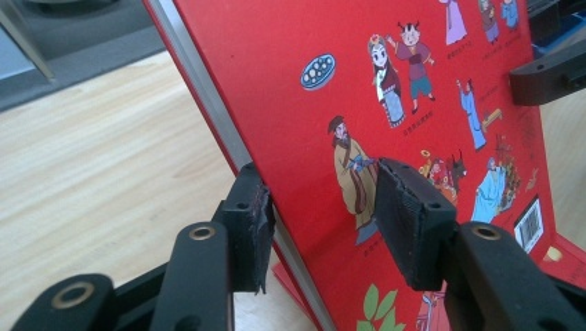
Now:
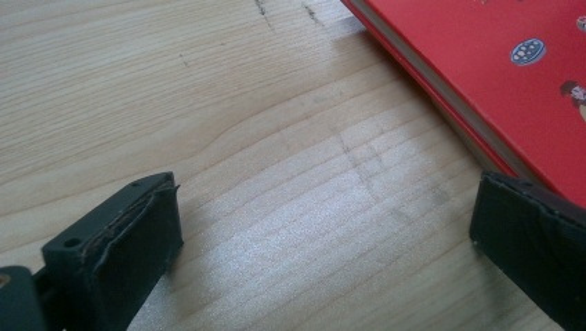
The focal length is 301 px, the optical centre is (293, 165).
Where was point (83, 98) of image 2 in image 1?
out of view
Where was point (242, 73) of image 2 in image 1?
out of view
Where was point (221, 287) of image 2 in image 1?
out of view
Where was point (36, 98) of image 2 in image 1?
out of view
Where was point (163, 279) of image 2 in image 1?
out of view
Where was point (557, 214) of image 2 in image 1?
on the gripper
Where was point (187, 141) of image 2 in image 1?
out of view
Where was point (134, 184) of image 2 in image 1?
on the gripper
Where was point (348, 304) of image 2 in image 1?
out of view
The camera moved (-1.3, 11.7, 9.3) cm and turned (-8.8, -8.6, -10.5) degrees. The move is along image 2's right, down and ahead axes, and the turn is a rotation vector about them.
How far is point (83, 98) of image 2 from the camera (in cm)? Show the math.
In image 1: out of view, so can't triangulate
Depth by eye ≈ 12.3 cm
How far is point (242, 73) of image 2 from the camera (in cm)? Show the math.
In image 1: out of view, so can't triangulate
Depth by eye ≈ 12.7 cm
